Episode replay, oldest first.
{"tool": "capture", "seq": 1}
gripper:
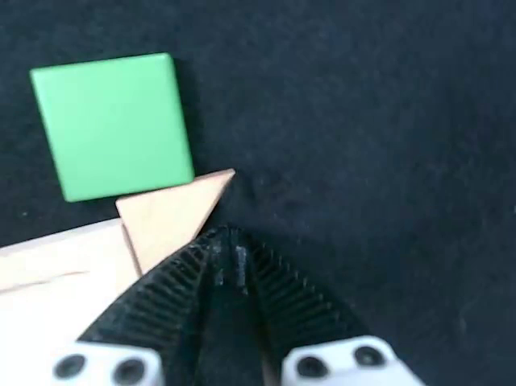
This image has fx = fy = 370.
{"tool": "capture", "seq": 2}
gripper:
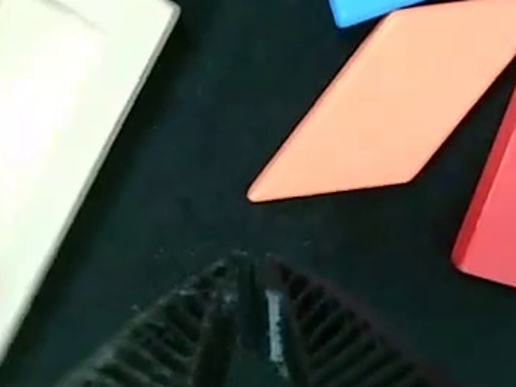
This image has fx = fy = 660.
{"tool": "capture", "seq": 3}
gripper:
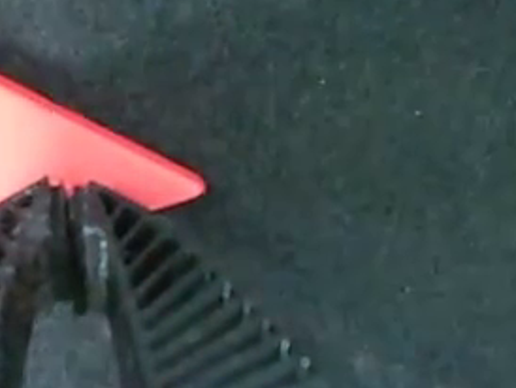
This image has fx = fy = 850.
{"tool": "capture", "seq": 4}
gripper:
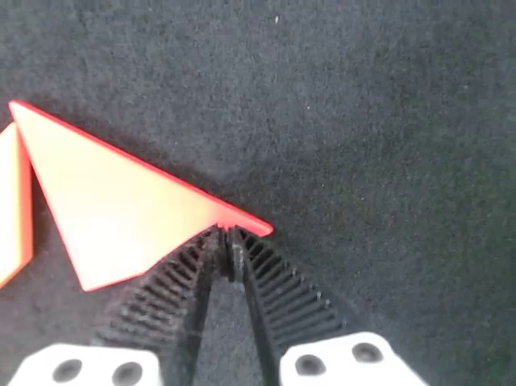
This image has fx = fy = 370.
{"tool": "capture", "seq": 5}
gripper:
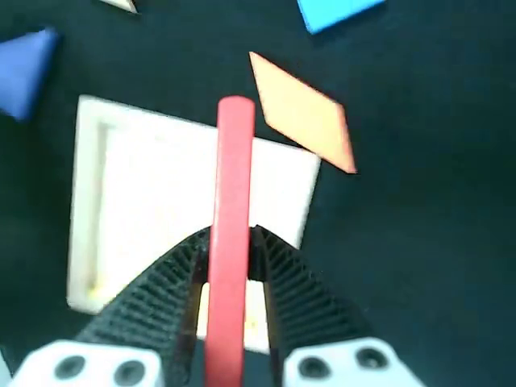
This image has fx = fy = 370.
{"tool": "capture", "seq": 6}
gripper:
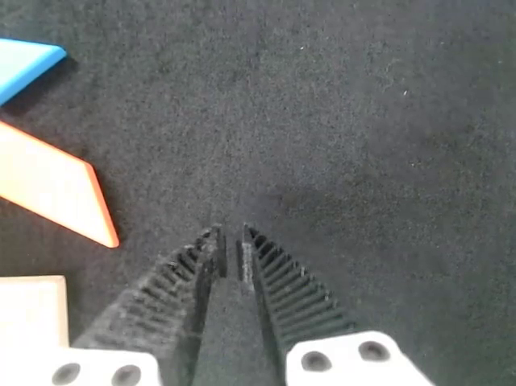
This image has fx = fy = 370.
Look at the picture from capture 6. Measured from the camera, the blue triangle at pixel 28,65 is 5.6 inches away.
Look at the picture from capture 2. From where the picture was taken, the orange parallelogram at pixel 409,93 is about 5.5 inches away.
